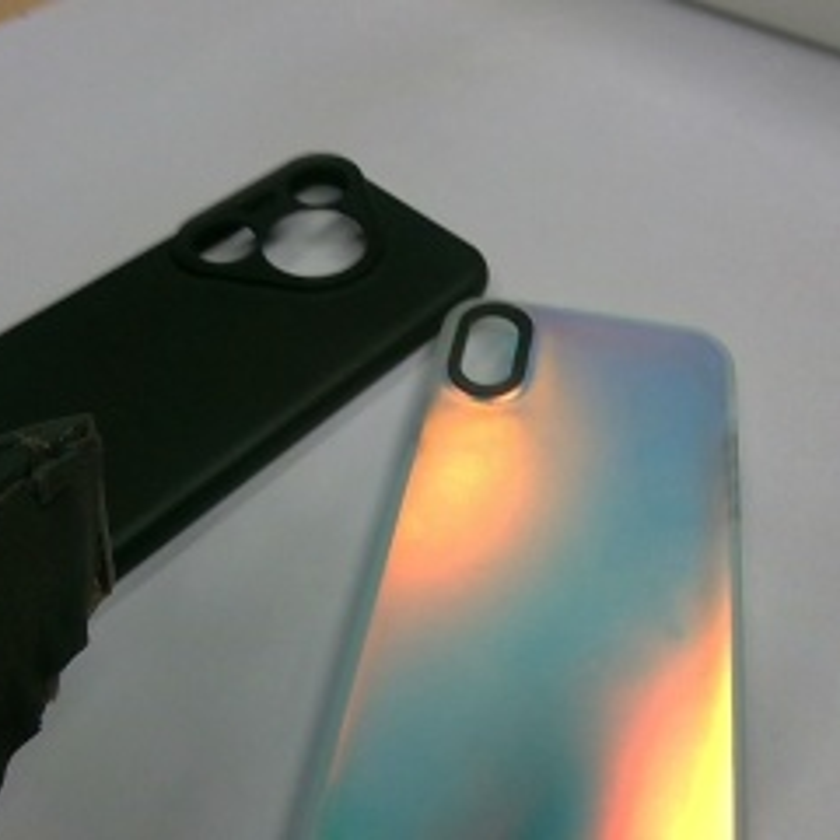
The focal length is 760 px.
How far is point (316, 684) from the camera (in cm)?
15.2
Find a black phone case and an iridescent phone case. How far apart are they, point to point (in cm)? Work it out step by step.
Black phone case: at (204, 348), depth: about 19.1 cm
Iridescent phone case: at (530, 722), depth: about 14.7 cm
Gap in the image plane: about 10.7 cm
Depth gap = 19.1 - 14.7 = 4.4 cm
Total distance = sqrt(gap in the image plane^2 + depth gap^2) = sqrt(10.7^2 + 4.4^2) = 11.6 cm
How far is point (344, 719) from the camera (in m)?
0.15
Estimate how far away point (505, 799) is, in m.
0.14
